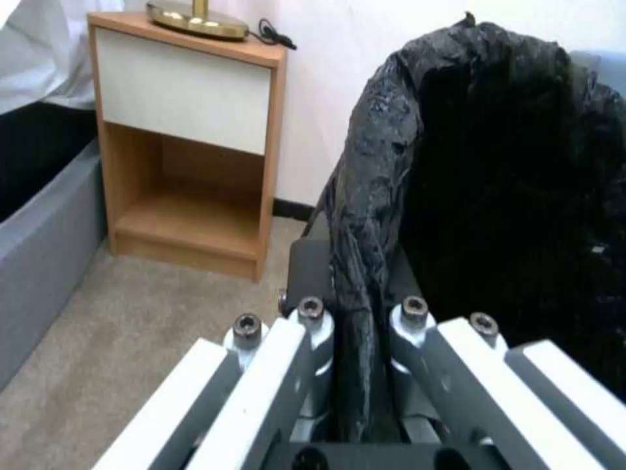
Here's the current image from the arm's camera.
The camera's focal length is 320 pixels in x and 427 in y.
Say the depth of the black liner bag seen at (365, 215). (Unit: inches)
3.9

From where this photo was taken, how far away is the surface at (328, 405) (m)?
0.095

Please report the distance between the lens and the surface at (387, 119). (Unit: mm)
114

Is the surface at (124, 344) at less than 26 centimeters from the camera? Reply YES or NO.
NO

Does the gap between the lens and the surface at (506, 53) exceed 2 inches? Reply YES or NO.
YES

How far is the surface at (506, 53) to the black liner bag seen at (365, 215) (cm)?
10.5

